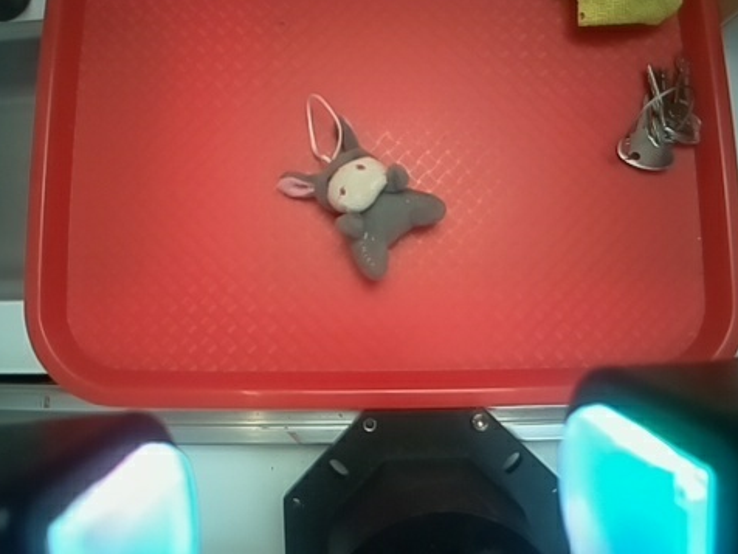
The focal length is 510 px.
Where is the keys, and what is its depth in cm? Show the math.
Pixel: (656, 123)
Opposite edges: (642, 107), (700, 129)
Size in the image = √((700 − 642)² + (129 − 107)²) = 62 px
True size ≈ 3.6 cm
Distance = focal length × true size ÷ size in the image = 510 × 3.6 ÷ 62 = 29.6 cm
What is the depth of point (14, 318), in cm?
29.1
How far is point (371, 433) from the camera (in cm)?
27.6
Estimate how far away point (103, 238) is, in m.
0.294
